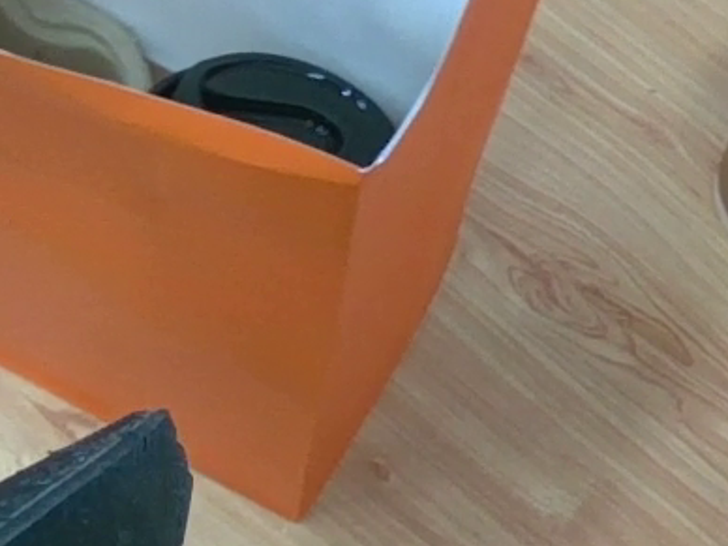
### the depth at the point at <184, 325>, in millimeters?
298 millimeters

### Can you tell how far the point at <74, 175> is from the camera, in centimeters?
24.0 centimeters

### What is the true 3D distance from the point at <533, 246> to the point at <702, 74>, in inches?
4.8 inches

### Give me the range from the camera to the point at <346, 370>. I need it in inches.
12.1 inches

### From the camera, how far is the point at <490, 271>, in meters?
0.487 meters

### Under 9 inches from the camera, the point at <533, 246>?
no

